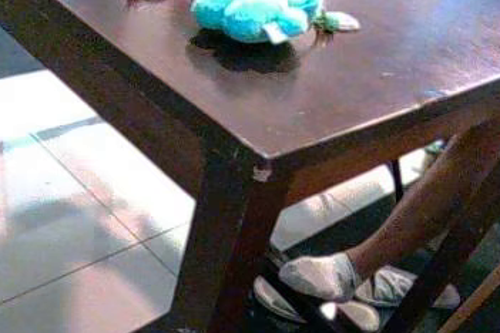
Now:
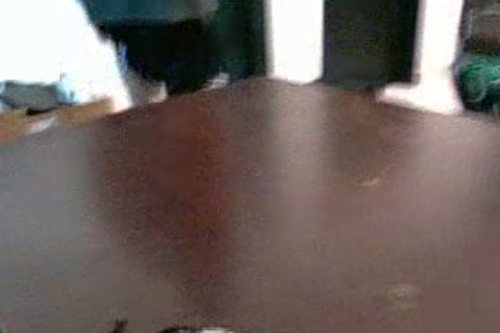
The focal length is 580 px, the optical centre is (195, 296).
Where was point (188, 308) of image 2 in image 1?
out of view
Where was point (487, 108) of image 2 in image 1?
out of view
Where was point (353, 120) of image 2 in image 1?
out of view
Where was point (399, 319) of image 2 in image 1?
out of view
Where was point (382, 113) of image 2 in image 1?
out of view
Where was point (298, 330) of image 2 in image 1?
out of view
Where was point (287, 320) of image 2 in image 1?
out of view
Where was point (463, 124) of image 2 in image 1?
out of view
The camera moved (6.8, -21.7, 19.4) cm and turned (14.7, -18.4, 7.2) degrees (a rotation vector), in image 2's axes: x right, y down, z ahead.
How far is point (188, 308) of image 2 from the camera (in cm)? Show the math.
In image 1: out of view, so can't triangulate
Estimated depth ≈ 43.6 cm
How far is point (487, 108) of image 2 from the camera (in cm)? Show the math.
In image 1: out of view, so can't triangulate
Estimated depth ≈ 82.4 cm
